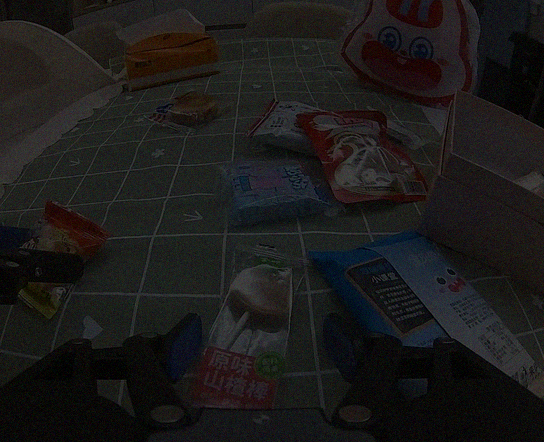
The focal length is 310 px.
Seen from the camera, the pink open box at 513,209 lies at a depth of 16 cm.
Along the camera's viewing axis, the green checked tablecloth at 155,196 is 25 cm out.
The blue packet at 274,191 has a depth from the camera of 23 cm.
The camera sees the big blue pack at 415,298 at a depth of 15 cm.
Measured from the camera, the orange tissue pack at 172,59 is 45 cm away.
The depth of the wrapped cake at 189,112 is 33 cm.
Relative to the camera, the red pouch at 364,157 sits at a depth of 26 cm.
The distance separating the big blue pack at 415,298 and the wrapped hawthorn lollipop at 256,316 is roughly 8 cm.
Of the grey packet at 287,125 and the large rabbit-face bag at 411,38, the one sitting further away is the large rabbit-face bag.
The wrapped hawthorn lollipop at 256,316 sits 16 cm from the camera.
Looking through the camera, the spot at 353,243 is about 21 cm away.
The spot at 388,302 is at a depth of 15 cm.
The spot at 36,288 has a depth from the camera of 16 cm.
